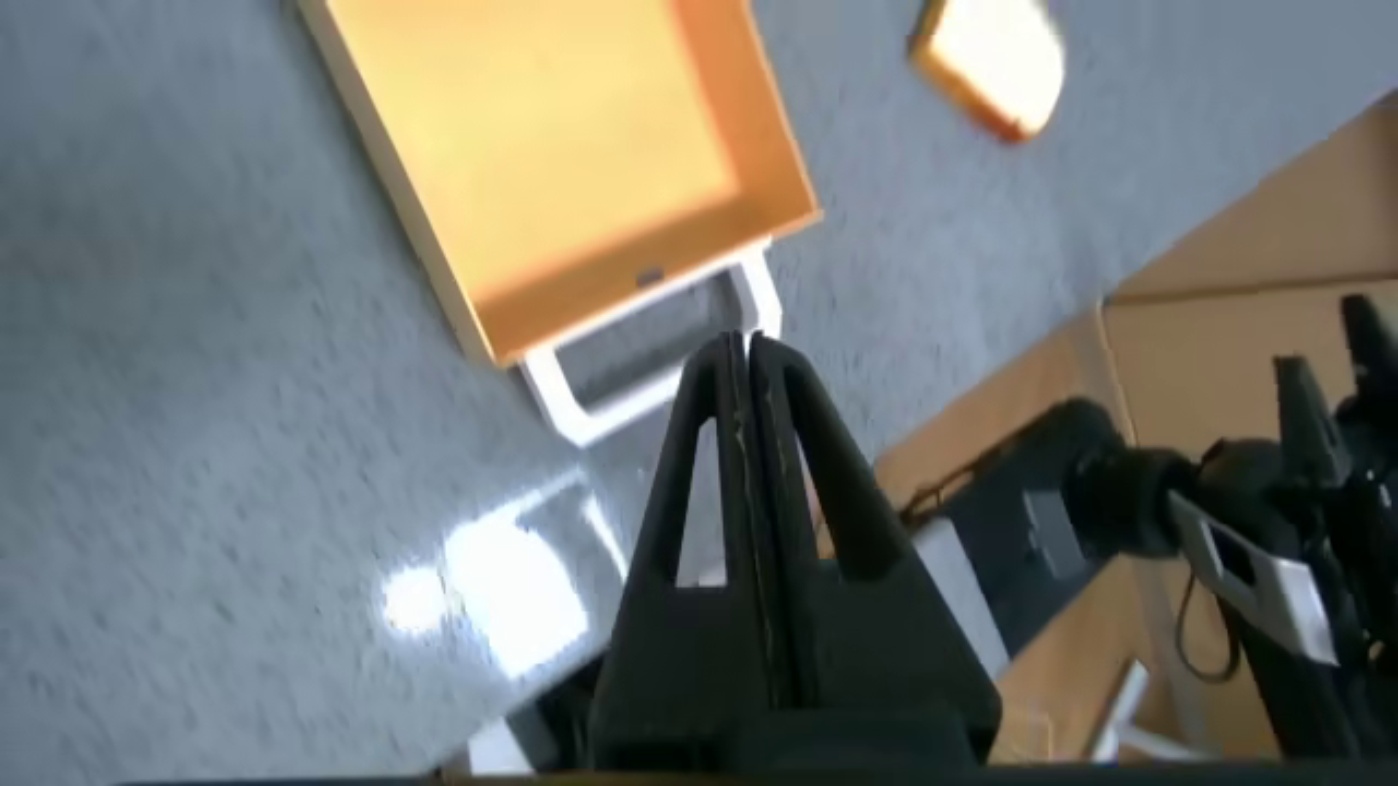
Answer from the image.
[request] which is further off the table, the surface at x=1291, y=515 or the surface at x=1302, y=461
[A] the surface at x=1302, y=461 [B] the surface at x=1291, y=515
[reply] A
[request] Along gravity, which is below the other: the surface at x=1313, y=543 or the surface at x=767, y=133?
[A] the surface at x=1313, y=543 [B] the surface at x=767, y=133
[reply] B
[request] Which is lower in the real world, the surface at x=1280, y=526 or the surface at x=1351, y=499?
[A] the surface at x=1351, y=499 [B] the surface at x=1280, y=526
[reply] B
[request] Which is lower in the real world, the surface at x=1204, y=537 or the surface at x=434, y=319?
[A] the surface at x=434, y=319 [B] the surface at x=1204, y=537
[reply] A
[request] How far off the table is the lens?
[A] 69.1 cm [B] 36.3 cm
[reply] B
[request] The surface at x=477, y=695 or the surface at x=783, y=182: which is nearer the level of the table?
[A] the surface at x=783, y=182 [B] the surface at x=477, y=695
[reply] B
